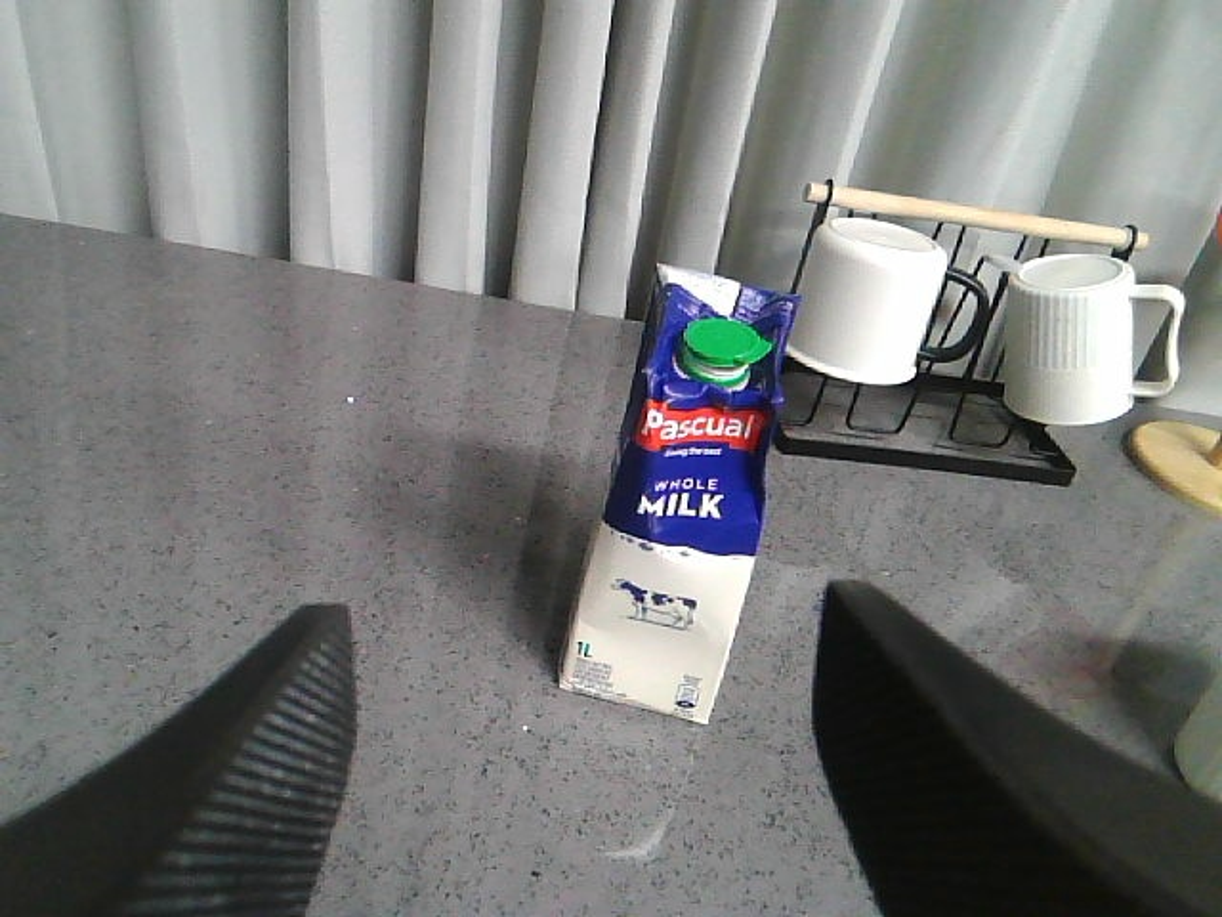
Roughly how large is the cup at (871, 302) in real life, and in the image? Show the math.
True size ≈ 12.9 cm
Edge pixels: (803, 286), (986, 329)
Size in the image = √((986 - 803)² + (329 - 286)²) = 188 px
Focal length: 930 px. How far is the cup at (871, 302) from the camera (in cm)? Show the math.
Depth = focal length · true size / size in the image = 930 · 12.9 / 188 = 63.8 cm
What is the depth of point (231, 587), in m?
0.48
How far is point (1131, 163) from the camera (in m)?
0.72
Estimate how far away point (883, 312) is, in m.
0.60
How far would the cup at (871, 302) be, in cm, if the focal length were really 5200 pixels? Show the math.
Depth = focal length · true size / size in the image = 5200 · 12.9 / 188 = 356.8 cm
